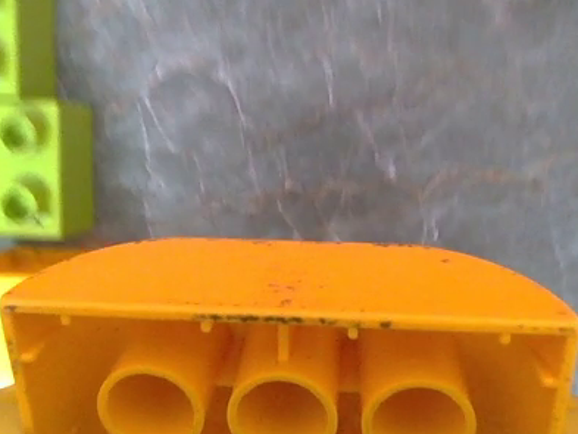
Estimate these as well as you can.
the spot at x=422, y=94 camera range	14.2 cm.
range to the spot at x=402, y=0	13.9 cm.
point-to-point distance the spot at x=334, y=165–the spot at x=186, y=75	4.4 cm.
the spot at x=334, y=165 depth value	14.5 cm.
